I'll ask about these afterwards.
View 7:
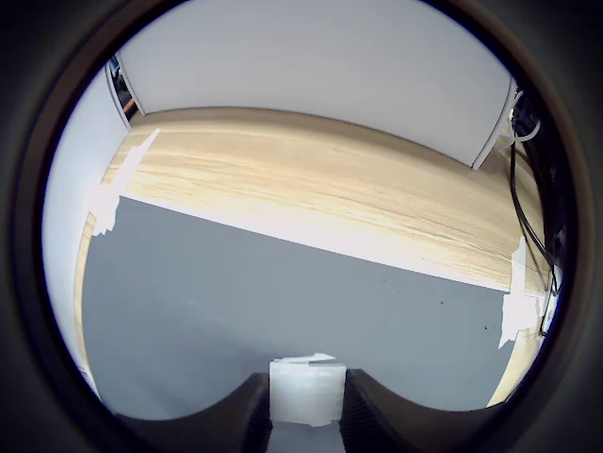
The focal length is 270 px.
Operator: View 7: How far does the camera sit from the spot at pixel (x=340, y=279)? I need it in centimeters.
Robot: 13.9
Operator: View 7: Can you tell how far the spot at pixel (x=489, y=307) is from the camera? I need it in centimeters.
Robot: 12.2
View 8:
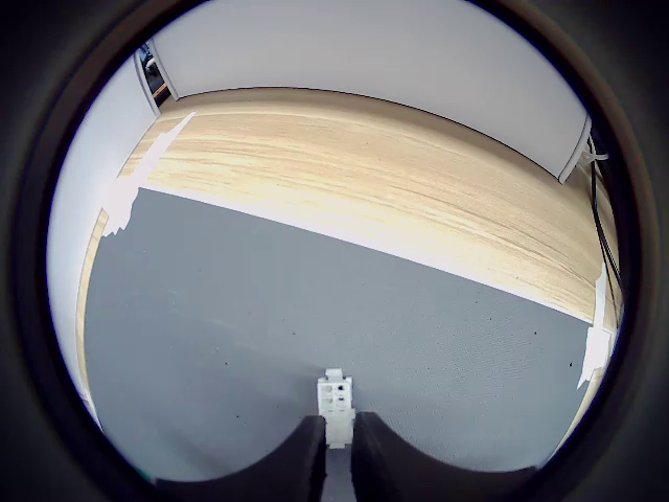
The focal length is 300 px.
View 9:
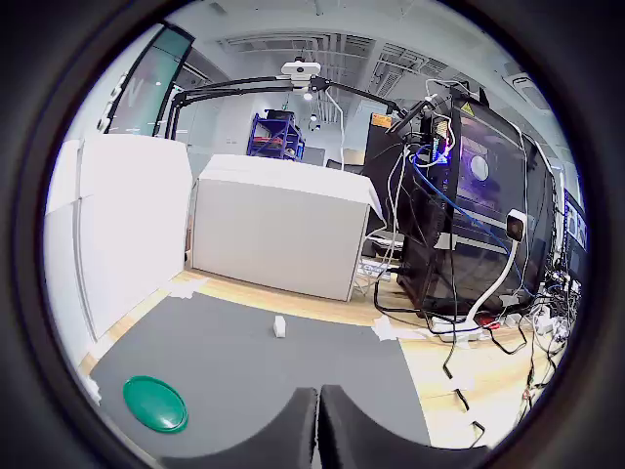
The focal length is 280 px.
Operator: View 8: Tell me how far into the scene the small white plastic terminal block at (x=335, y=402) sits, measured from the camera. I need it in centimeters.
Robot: 8.4
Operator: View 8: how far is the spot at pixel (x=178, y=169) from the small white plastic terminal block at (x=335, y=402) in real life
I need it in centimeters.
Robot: 15.9
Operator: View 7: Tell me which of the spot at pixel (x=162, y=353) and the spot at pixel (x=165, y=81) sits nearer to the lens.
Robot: spot at pixel (x=162, y=353)
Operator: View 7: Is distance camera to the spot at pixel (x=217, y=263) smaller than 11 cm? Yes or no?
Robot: no
